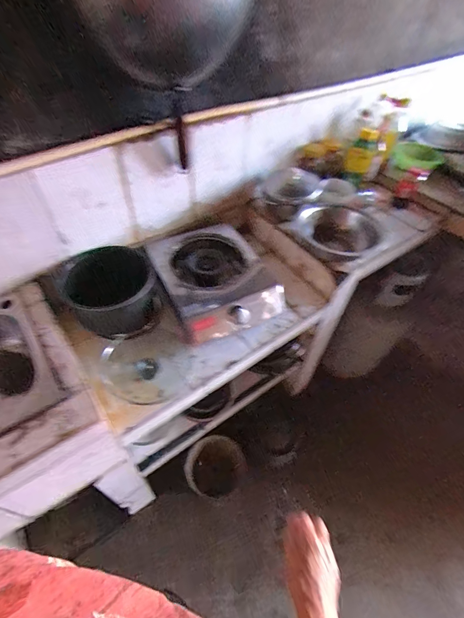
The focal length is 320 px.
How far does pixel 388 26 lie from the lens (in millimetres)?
994

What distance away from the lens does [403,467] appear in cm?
129.8

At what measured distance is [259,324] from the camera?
91.1 cm

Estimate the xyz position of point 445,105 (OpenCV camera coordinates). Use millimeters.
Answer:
(980, -935, 1470)

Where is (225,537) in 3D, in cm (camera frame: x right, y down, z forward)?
(-2.5, 82.4, 115.4)

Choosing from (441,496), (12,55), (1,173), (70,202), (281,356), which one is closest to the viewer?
(12,55)

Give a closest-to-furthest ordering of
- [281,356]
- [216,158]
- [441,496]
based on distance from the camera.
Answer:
1. [216,158]
2. [281,356]
3. [441,496]

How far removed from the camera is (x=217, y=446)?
4.319 feet

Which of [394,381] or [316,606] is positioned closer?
[316,606]

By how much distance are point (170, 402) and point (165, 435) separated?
323 mm

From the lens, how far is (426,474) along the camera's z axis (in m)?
1.285

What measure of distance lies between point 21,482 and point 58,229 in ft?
1.847

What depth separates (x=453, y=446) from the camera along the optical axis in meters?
1.316

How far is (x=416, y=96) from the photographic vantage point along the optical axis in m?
1.289

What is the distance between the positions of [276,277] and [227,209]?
0.281 m

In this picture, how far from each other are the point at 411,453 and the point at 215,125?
141.5 cm

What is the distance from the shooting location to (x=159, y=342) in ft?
2.796

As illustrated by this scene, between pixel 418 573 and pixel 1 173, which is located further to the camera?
pixel 418 573

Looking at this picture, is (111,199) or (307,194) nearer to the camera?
(111,199)

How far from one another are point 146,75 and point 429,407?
1.553m

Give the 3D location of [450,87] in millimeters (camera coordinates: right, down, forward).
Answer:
(959, -973, 1409)

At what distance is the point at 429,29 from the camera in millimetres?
1102

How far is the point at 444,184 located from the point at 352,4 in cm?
69.2
